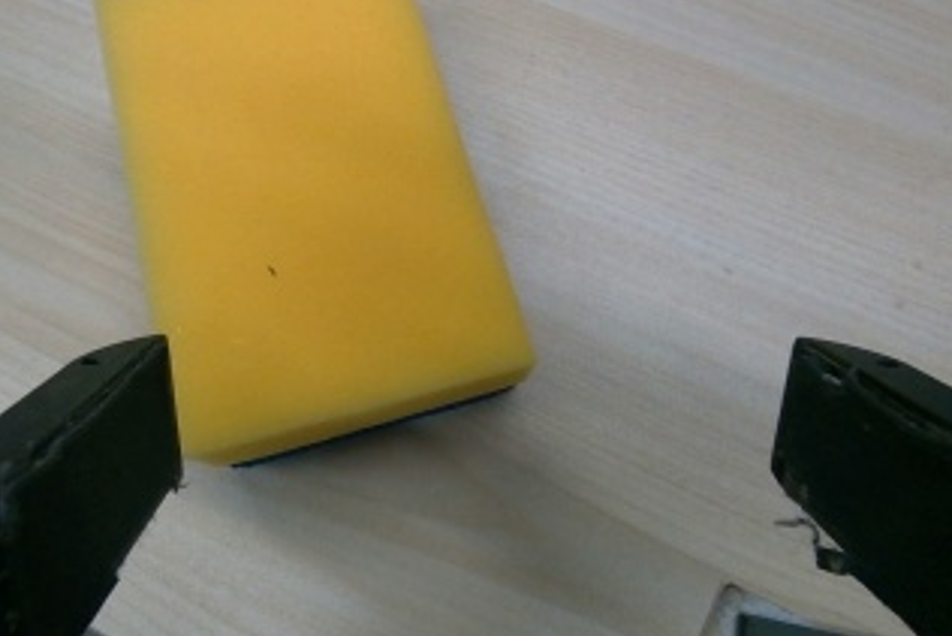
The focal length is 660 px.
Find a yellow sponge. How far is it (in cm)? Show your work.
Position in the image: (335, 311)
Edges: (142, 235), (460, 144)
Size in the image = √((460 - 142)² + (235 - 144)²) = 331 px
Physical size ≈ 6.9 cm
Depth = focal length · physical size / size in the image = 660 · 6.9 / 331 = 13.8 cm
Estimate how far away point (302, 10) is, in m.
0.15
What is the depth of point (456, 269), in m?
0.13
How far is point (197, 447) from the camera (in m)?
0.13
